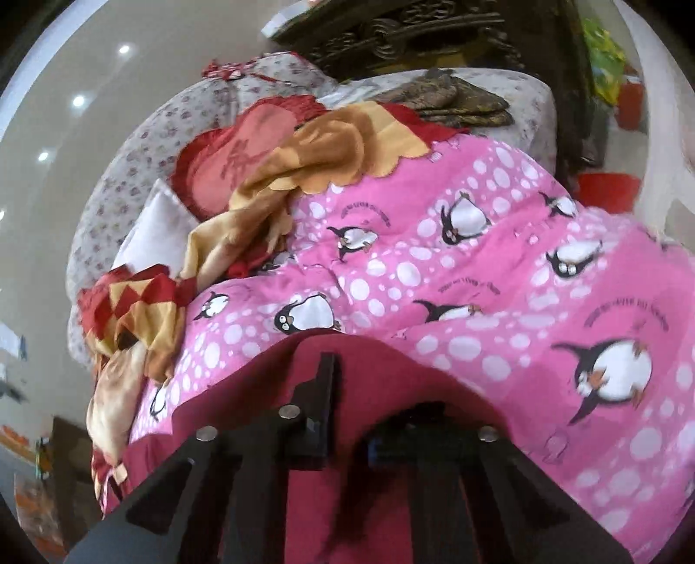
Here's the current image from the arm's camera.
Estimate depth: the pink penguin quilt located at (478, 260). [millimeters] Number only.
209
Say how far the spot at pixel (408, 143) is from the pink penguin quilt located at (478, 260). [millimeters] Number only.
122
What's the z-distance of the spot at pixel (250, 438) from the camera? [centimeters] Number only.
6.4
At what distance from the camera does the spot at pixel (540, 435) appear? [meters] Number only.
0.088
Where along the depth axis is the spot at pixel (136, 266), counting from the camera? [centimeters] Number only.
51.4
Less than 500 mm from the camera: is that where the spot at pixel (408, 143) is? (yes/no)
Yes.
